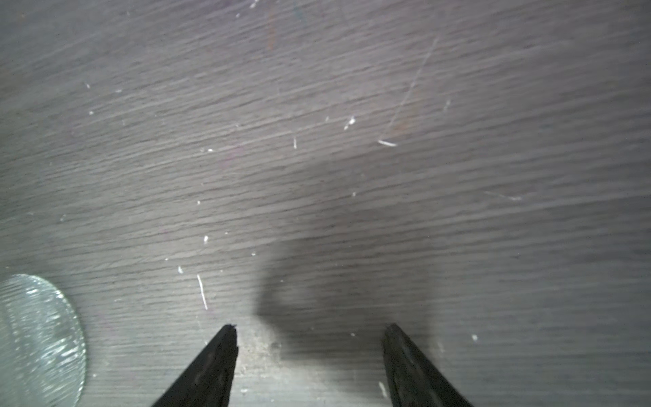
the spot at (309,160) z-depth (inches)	4.1
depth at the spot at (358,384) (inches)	3.9
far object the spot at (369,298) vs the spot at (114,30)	spot at (114,30)
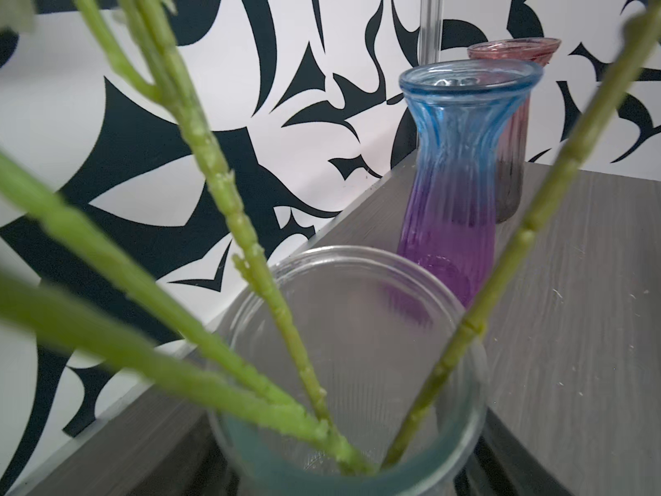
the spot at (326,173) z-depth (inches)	18.9
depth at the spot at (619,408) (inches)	8.6
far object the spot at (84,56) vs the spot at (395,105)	spot at (395,105)
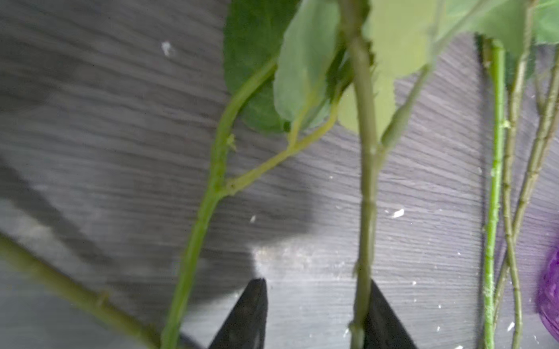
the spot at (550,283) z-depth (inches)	8.3
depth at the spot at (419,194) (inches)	5.1
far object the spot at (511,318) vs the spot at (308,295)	spot at (511,318)
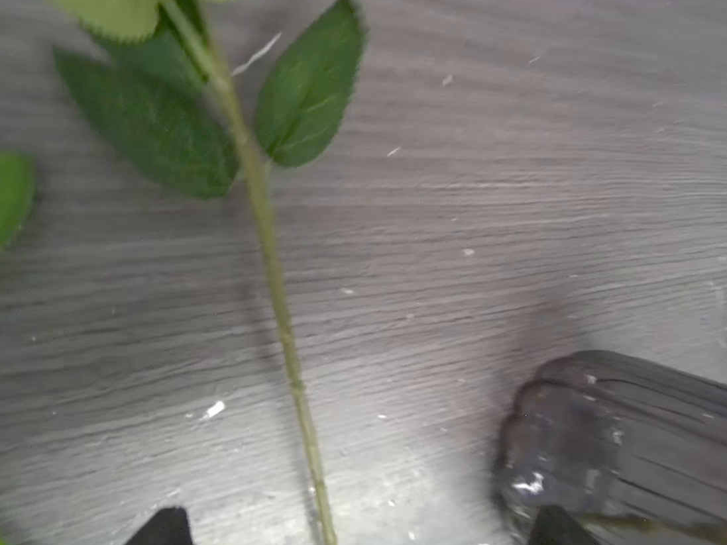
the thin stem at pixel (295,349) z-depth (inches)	6.4
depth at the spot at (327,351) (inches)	6.7
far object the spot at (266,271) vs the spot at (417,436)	spot at (417,436)
